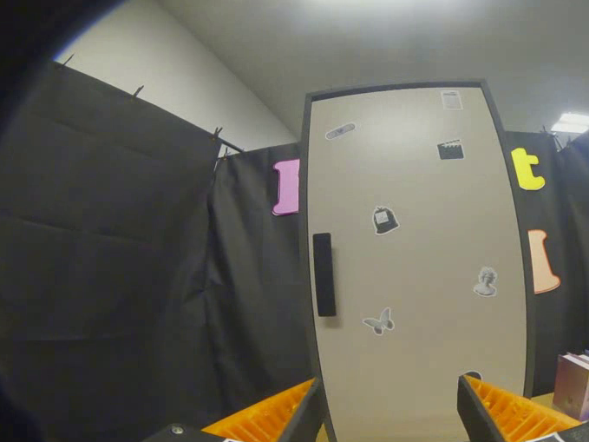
Which object lies further away from the lens, pixel <479, 360> or pixel <238, 237>? pixel <238, 237>
Compared with pixel <555, 222>, is pixel <346, 288> closer to the camera? True or false? True
How far from pixel <238, 237> is pixel <346, 288> (centimeters)? 97
